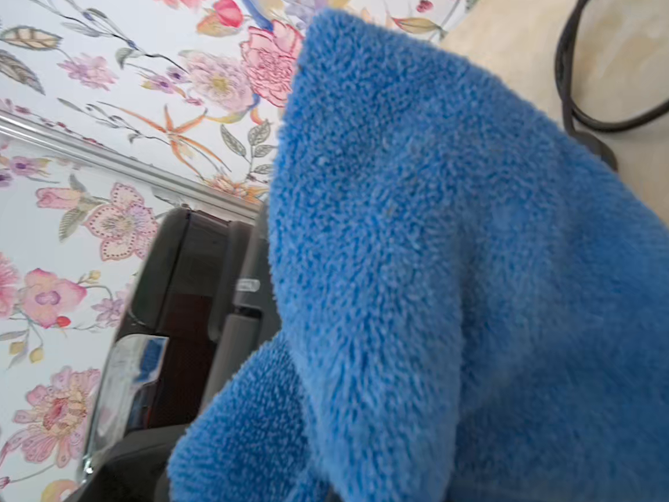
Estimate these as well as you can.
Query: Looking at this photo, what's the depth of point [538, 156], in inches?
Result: about 3.0 in
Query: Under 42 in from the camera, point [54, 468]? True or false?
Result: true
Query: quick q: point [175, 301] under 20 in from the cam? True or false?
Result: true
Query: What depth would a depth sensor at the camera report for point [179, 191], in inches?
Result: about 38.1 in
